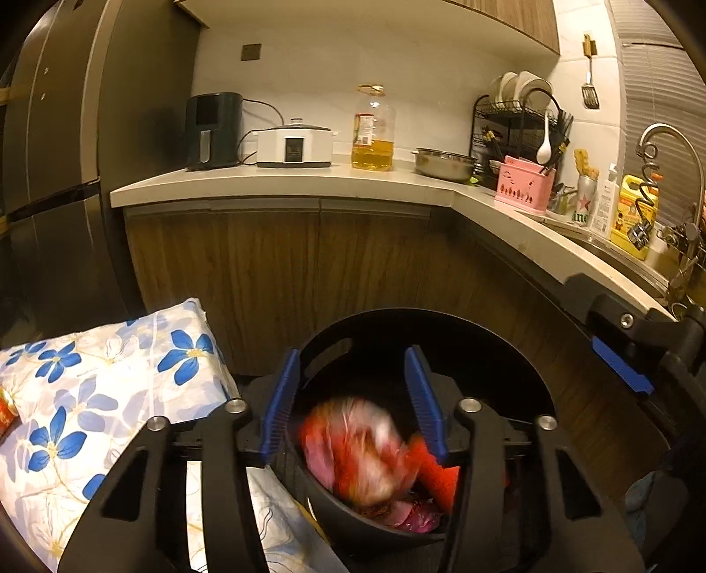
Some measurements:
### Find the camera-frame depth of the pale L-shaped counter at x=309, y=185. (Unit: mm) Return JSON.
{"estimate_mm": 612}

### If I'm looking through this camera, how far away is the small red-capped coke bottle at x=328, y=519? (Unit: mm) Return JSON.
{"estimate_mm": null}

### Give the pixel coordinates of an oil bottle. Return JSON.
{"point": [373, 132]}

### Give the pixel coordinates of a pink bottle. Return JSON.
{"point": null}

